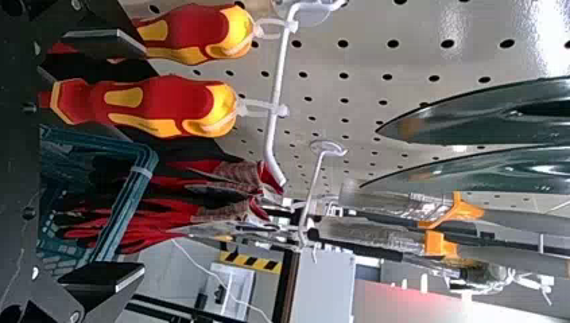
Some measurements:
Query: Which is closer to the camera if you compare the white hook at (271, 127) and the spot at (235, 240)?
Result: white hook at (271, 127)
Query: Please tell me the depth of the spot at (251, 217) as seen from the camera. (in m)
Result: 0.27
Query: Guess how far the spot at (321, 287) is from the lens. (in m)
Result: 1.16
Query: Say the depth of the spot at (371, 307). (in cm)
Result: 293
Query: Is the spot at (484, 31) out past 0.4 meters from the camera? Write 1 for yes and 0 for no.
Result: 0
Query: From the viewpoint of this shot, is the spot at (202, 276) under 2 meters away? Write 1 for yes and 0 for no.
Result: 0
